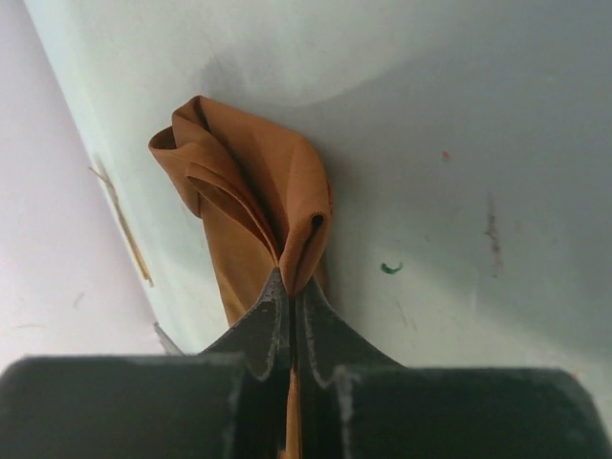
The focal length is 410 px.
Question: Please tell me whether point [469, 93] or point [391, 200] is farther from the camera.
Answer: point [391, 200]

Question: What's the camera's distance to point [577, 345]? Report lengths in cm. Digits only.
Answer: 10.2

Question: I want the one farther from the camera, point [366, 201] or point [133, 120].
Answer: point [133, 120]

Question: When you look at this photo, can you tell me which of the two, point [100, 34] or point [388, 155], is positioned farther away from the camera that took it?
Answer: point [100, 34]

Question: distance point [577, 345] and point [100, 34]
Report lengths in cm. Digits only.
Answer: 40.7

